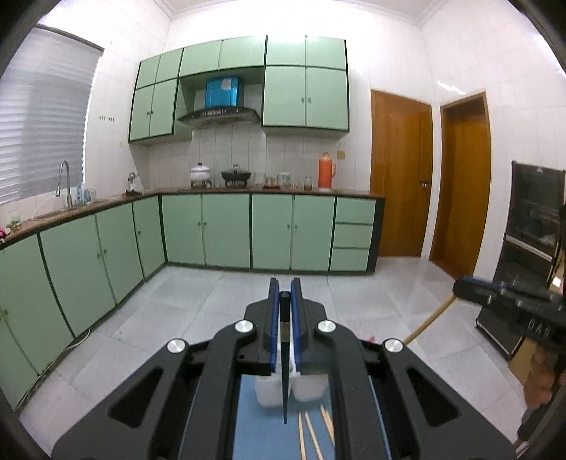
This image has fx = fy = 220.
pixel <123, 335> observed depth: 99 centimeters.
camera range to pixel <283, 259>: 201 centimeters.
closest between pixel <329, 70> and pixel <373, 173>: Pixel <329, 70>.
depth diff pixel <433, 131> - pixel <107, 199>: 68 centimeters.
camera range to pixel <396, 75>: 191 centimeters.
